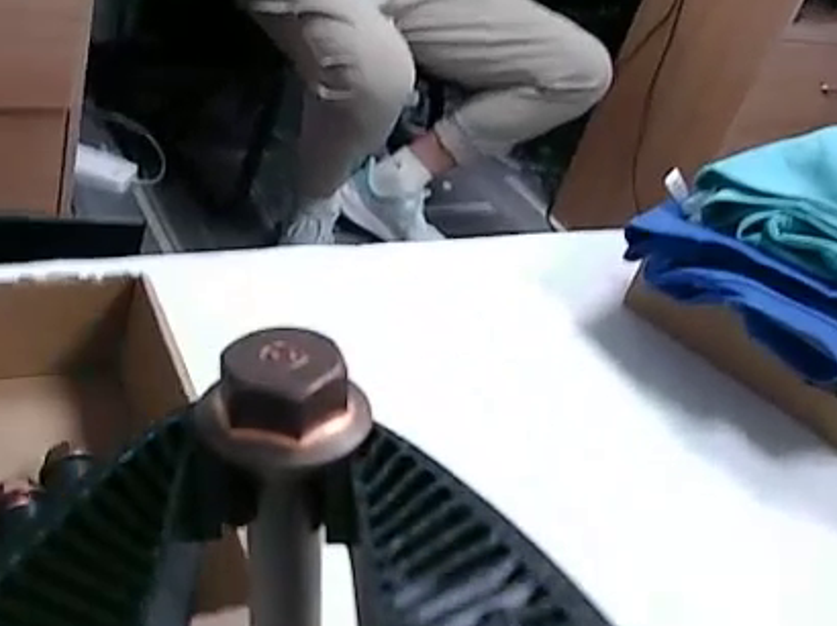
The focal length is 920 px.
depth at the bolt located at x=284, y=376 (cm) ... 11.5
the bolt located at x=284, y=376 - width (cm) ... 1.6
